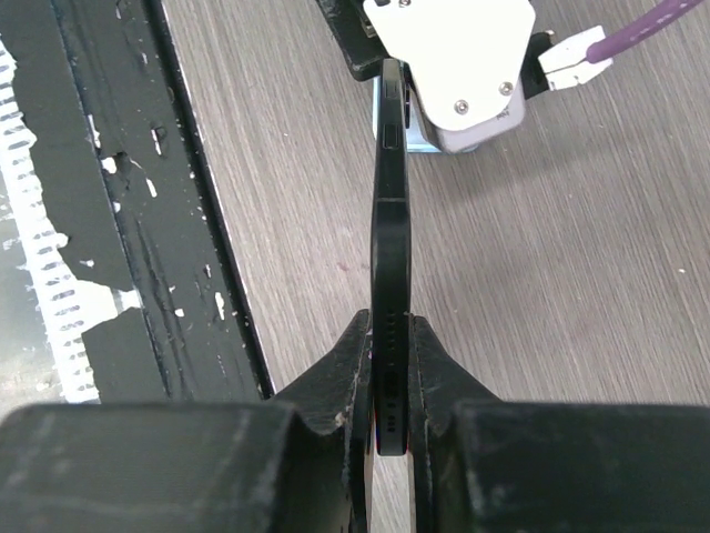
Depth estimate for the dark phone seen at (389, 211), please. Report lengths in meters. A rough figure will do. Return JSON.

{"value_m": 0.09}

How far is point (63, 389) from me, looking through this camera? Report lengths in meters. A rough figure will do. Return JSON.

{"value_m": 0.34}

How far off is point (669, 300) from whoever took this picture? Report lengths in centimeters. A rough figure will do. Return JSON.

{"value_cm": 31}

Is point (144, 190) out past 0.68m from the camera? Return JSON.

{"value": false}

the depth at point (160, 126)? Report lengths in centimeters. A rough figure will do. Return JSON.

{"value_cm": 35}

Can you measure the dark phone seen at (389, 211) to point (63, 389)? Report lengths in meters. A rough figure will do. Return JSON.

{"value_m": 0.33}

